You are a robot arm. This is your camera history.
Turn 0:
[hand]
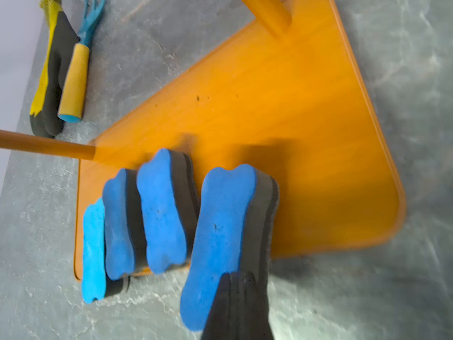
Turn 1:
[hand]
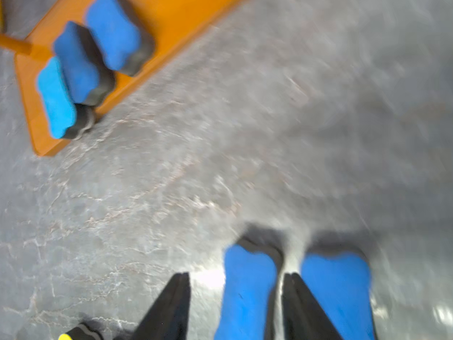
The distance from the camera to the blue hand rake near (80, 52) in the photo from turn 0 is 0.330 m.
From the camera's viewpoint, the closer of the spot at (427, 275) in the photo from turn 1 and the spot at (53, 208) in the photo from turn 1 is the spot at (427, 275) in the photo from turn 1.
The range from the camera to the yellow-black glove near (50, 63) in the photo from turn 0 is 0.348 m.
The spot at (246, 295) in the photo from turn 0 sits 0.085 m from the camera.
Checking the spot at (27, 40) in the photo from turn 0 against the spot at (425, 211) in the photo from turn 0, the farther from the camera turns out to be the spot at (27, 40) in the photo from turn 0.
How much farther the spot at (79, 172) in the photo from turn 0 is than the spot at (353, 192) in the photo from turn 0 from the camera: 0.176 m.
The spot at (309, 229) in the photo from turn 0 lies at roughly 0.125 m from the camera.
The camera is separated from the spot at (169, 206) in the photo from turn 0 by 0.153 m.
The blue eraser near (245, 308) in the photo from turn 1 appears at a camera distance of 0.164 m.
